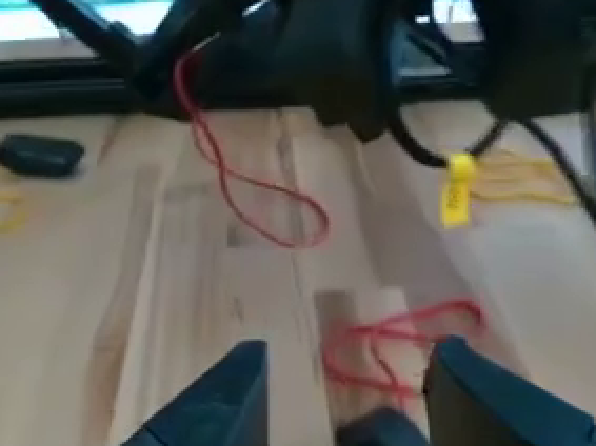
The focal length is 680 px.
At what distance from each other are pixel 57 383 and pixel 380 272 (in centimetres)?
16.5

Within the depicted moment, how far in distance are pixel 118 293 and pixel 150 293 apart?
16mm

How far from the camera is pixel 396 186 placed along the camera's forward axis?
42.5 centimetres

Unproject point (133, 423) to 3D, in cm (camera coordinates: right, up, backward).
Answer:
(-6.6, -8.1, -27.1)

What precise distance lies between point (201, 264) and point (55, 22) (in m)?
0.234

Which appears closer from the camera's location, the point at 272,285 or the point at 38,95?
the point at 272,285

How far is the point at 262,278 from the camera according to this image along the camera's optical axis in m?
0.349

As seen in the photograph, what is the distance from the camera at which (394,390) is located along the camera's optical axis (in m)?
0.284

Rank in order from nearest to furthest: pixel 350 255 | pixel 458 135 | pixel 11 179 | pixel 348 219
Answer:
1. pixel 350 255
2. pixel 348 219
3. pixel 11 179
4. pixel 458 135

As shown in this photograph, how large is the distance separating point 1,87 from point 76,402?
33.1 centimetres

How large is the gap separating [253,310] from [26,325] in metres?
0.108

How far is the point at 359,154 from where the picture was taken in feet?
1.509

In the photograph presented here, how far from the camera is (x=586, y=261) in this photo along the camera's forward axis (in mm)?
357

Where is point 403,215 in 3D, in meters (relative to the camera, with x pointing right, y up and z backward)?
(0.061, 0.004, -0.397)

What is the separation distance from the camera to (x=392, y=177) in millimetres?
435

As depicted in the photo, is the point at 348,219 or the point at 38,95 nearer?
the point at 348,219

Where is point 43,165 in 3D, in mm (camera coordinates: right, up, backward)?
(-163, 37, -437)

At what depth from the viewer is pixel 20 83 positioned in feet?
1.769

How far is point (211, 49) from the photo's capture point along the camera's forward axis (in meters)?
0.341

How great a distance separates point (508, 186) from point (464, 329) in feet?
0.456

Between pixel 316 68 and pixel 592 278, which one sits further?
pixel 592 278

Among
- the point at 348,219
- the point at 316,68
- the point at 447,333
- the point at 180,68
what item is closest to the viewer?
the point at 316,68

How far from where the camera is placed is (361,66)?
0.269 metres
